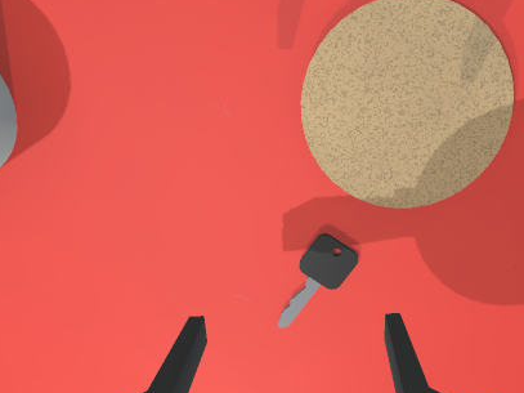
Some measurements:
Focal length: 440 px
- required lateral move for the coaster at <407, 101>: right
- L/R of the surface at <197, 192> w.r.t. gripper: left
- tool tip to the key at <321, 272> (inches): 2
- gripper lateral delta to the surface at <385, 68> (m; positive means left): -0.03
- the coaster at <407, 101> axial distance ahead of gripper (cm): 5
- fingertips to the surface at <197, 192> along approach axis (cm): 6
